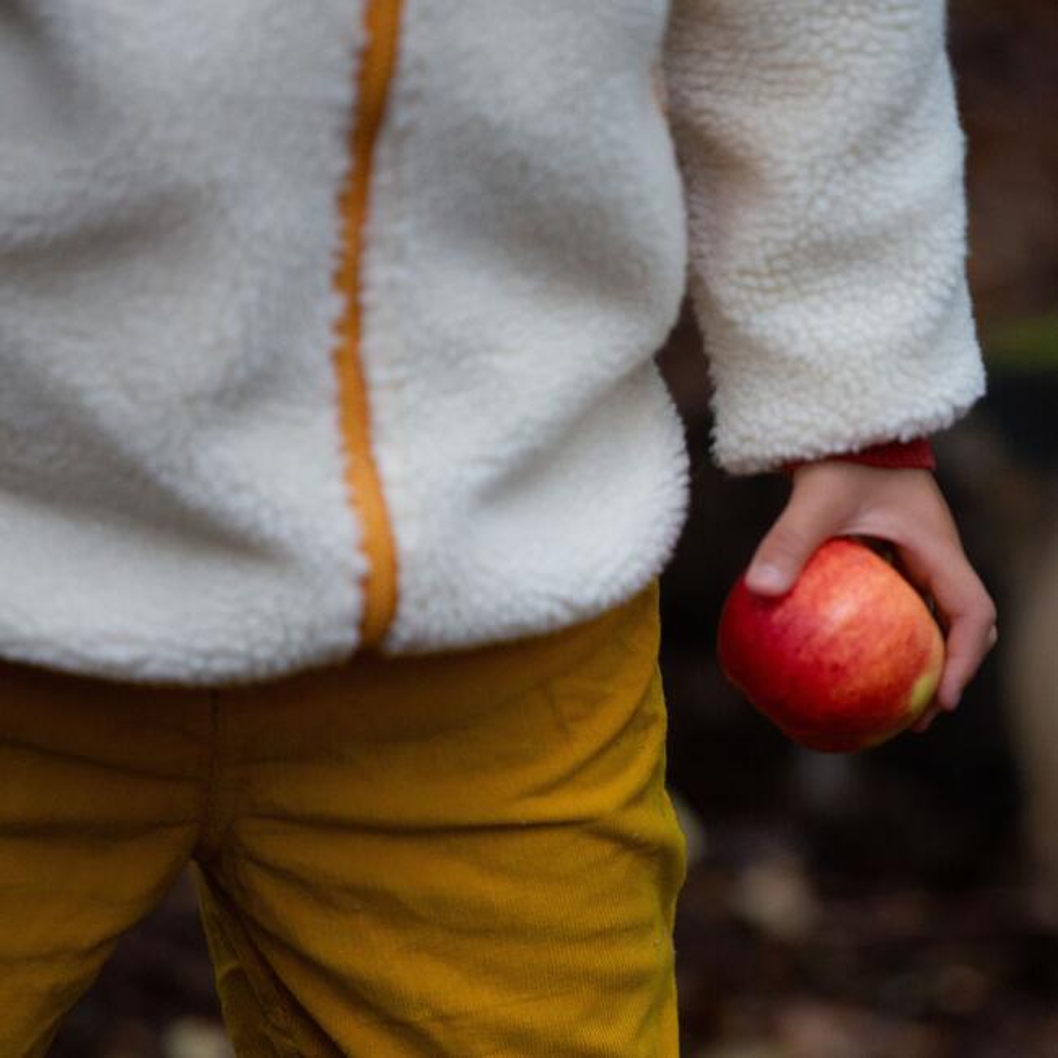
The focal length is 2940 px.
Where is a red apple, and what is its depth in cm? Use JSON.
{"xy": [835, 650], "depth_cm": 91.3}
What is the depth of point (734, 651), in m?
0.93
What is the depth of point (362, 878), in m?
0.89
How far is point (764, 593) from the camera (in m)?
0.91
